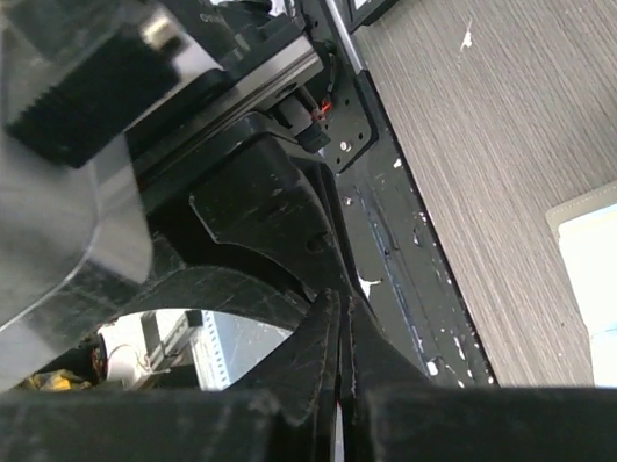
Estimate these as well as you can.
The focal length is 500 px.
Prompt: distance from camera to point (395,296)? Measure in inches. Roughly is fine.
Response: 18 in.

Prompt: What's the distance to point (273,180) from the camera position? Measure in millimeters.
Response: 108 mm.

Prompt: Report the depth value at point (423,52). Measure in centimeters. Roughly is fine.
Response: 41 cm.

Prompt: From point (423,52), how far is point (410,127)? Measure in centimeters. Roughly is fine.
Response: 6 cm.

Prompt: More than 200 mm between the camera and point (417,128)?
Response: Yes.

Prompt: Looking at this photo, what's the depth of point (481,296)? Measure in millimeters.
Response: 370 mm.

